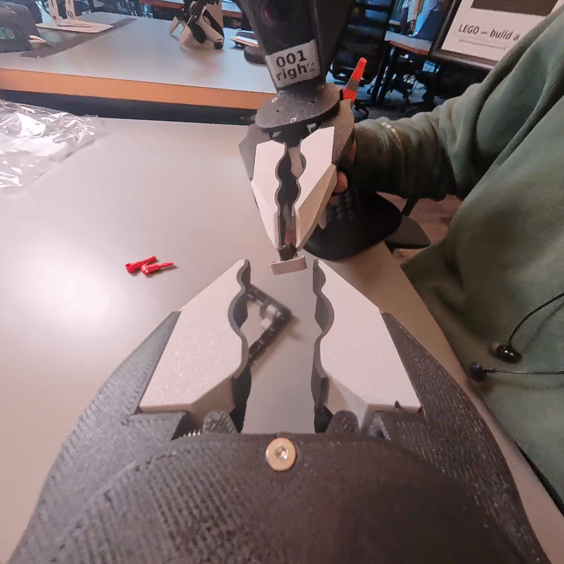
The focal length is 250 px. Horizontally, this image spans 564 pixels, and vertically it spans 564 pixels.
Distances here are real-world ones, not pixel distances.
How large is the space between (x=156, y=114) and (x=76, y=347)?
0.558 m

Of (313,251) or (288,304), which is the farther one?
(313,251)

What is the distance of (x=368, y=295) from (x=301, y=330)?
9.4cm

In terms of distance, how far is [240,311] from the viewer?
0.346 ft

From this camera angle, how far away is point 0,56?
1.644 ft

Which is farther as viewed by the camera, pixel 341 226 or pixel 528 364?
pixel 341 226

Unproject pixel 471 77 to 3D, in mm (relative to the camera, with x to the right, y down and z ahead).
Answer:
(1740, -1868, 2287)

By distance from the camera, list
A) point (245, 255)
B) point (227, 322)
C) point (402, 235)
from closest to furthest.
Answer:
point (227, 322) < point (245, 255) < point (402, 235)

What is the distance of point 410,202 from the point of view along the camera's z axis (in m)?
0.827

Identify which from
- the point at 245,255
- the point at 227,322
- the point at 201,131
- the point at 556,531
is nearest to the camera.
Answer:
the point at 227,322

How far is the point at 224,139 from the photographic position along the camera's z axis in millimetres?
516

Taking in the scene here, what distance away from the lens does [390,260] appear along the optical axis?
0.320 m

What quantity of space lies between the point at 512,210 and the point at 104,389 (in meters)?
0.313

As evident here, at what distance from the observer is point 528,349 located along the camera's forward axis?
186 mm

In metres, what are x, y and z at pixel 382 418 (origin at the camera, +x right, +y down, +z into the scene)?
(0.025, 0.034, 0.060)

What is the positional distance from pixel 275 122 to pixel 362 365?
207 millimetres

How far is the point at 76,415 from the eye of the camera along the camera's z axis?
0.173 m

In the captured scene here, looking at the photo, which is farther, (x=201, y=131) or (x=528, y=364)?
(x=201, y=131)

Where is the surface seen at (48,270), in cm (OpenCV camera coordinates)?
(-23.8, -1.1, 25.3)

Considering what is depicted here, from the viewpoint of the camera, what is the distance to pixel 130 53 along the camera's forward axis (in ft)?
2.147

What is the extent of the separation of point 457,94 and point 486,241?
142.57 inches

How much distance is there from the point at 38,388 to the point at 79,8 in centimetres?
565.7

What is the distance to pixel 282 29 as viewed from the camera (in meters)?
0.177
